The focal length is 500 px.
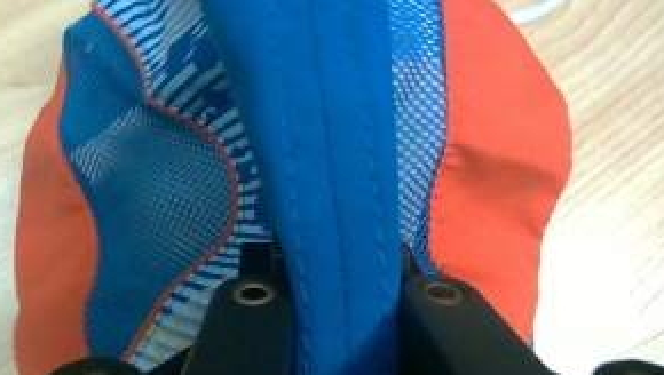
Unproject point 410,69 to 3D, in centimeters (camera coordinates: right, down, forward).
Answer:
(1.7, -2.6, 11.3)

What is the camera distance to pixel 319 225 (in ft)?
0.253

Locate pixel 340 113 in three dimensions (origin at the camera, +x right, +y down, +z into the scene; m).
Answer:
(0.001, -0.012, 0.080)

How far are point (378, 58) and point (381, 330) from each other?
0.141 ft

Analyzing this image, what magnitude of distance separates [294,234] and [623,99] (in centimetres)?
22.4

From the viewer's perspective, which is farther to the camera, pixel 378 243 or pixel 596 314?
pixel 596 314

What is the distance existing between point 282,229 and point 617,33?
24.3cm

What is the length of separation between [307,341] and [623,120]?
0.222m

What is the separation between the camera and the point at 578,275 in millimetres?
216

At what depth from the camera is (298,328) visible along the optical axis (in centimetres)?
7.4

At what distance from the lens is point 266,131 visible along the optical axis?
0.078 metres

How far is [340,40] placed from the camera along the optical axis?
3.19 inches

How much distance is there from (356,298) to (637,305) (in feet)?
0.617

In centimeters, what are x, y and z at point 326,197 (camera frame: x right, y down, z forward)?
(-0.1, 0.2, 7.8)

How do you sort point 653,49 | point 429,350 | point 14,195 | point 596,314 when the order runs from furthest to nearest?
1. point 653,49
2. point 596,314
3. point 14,195
4. point 429,350

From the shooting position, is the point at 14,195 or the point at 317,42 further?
the point at 14,195

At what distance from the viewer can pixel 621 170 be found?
0.234m

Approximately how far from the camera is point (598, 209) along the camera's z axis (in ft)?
0.745

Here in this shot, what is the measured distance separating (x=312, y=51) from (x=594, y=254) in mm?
186

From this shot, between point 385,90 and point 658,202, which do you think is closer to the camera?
point 385,90

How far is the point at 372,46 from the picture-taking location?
8.2 cm

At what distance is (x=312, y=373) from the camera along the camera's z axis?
2.92 inches

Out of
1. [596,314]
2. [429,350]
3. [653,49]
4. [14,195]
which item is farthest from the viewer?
[653,49]
